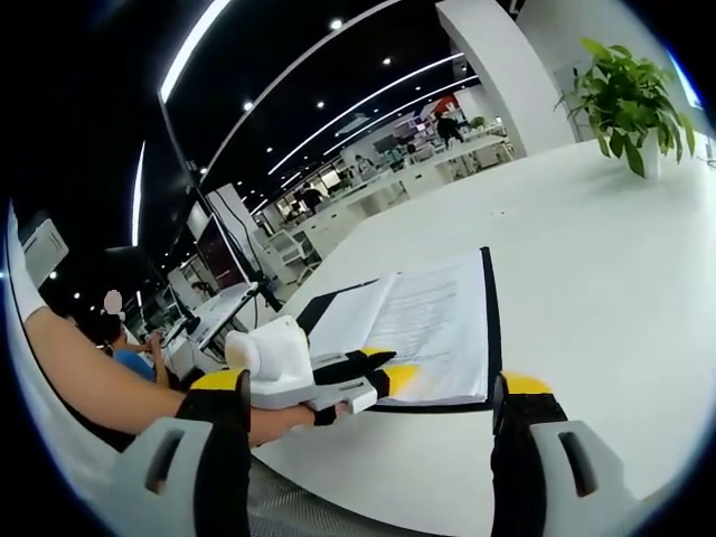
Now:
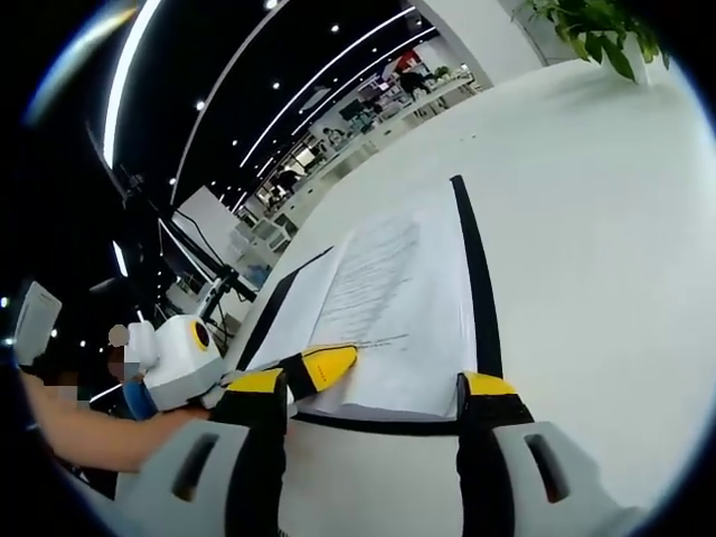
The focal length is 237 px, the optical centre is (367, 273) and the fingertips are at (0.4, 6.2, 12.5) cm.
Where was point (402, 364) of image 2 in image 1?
[444, 370]
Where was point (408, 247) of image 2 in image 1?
[449, 297]
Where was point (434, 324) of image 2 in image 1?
[466, 349]
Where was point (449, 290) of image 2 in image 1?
[476, 330]
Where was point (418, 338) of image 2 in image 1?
[456, 355]
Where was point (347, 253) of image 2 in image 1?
[392, 291]
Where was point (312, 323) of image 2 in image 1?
[361, 341]
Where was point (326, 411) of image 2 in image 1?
[383, 399]
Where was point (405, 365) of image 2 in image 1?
[446, 371]
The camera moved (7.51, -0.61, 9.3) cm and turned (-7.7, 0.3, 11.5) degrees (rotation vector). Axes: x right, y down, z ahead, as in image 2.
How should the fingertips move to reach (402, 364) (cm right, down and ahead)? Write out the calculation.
In image 1: (444, 370)
Lens distortion: too large to triangulate
Estimated depth ~ 15.2 cm
Right of the camera ~ 2.3 cm
Down from the camera ~ 6.2 cm
Offset = (right, down, depth) - fingertips = (2.3, 6.2, 15.2) - (0.4, 6.2, 12.5) = (1.9, 0.0, 2.7) cm
Would closing now pinch that exact spot? no
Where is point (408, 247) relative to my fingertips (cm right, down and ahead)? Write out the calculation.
In image 1: (449, 297)
Lens distortion: too large to triangulate
Estimated depth ~ 24.7 cm
Right of the camera = (x - centre x) * depth / focal length = (408 - 367) * 24.7 / 237 = 4.3 cm
Down from the camera = (y - centre y) * depth / focal length = (247 - 273) * 24.7 / 237 = -2.7 cm
Offset = (right, down, depth) - fingertips = (4.3, -2.7, 24.7) - (0.4, 6.2, 12.5) = (3.9, -8.9, 12.2) cm
Would closing now pinch that exact spot? no
